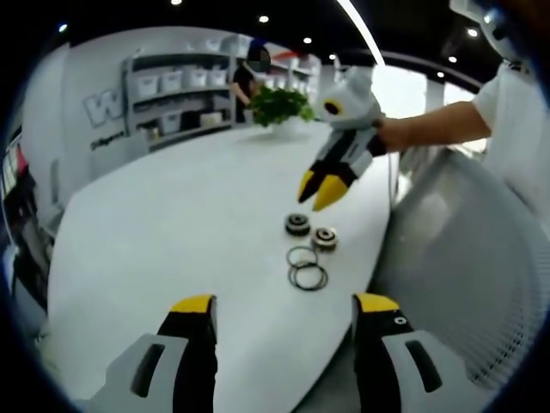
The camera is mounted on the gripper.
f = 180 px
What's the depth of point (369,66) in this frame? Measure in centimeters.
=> About 336.8 centimeters.
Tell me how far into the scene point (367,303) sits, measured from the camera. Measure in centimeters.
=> Its depth is about 8.4 centimeters.
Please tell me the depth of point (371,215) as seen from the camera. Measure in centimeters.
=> 34.2 centimeters or so.
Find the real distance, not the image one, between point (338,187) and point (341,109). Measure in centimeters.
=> Around 10.2 centimeters.
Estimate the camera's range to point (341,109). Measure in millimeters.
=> 199 millimeters, roughly.
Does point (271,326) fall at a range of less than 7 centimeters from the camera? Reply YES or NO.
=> NO
